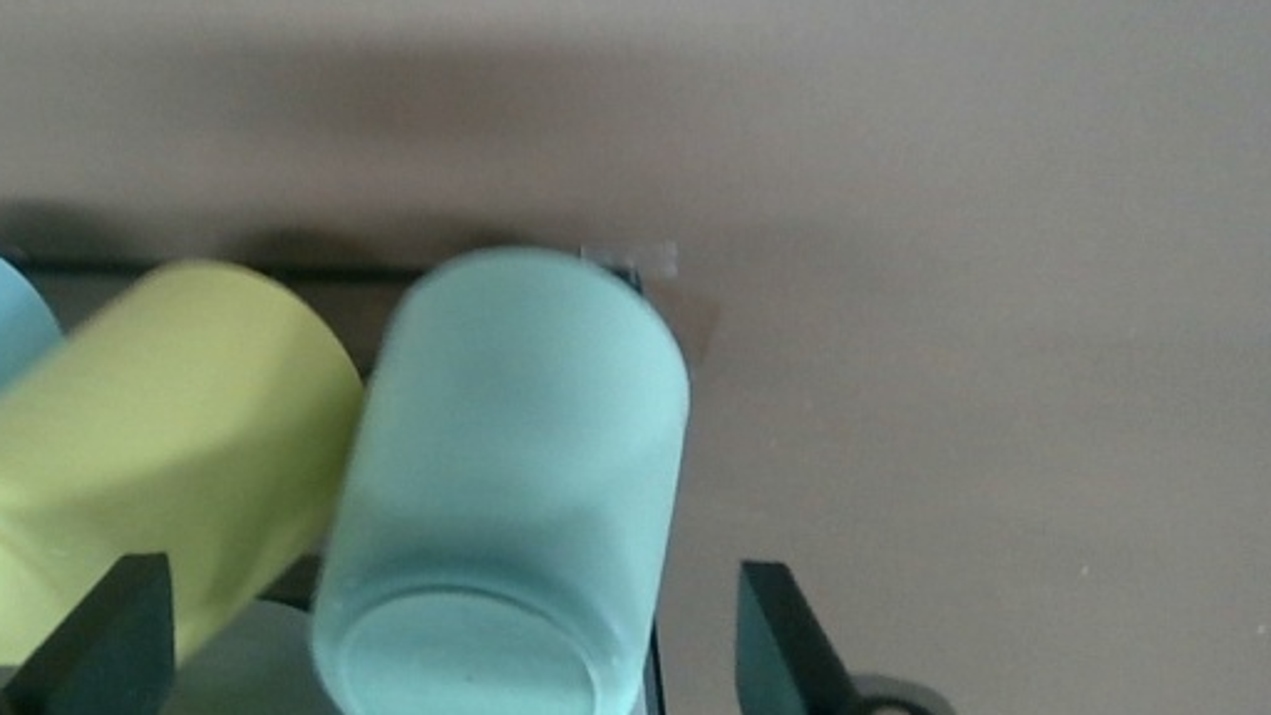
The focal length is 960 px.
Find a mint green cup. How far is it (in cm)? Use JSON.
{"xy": [510, 539], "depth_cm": 16.1}
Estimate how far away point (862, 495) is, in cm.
32.6
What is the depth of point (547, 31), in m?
0.286
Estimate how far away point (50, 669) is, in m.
0.117
